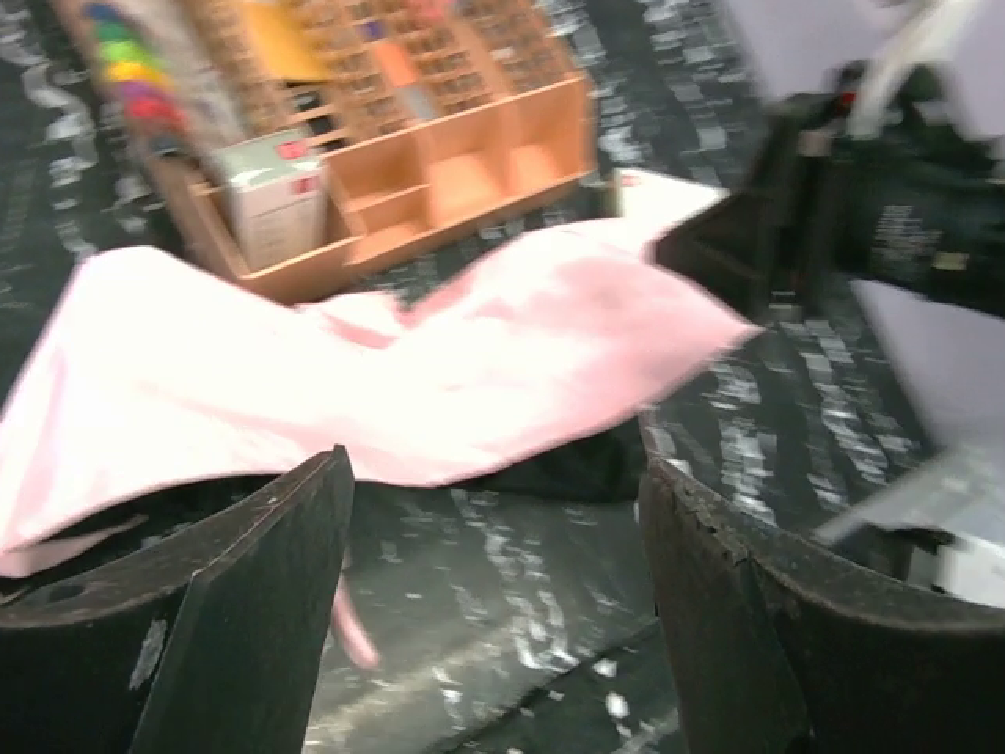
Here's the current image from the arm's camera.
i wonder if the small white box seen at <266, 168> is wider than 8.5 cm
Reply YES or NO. NO
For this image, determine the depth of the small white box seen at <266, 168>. 39.5 cm
